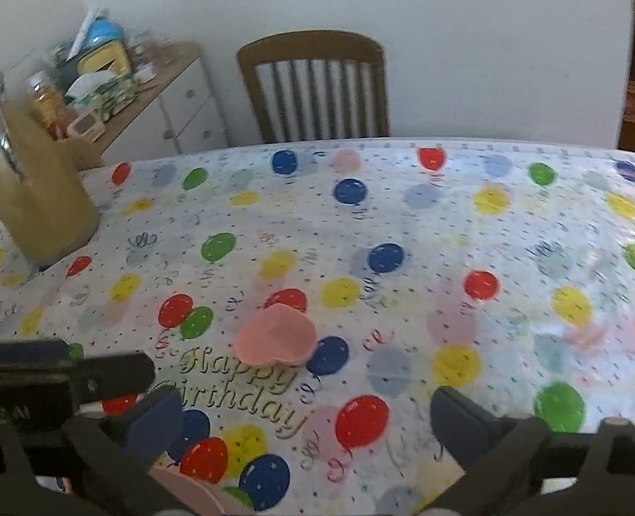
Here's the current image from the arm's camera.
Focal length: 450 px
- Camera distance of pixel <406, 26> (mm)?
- The depth is 1125 millimetres.
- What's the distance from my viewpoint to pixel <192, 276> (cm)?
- The depth is 51.8 centimetres.
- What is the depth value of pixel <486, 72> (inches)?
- Estimated at 46.1 inches.
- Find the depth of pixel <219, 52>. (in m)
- Roughly 1.254 metres.
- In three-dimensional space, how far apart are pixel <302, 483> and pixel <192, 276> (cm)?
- 28.7 centimetres
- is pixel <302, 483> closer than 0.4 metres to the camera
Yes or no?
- yes
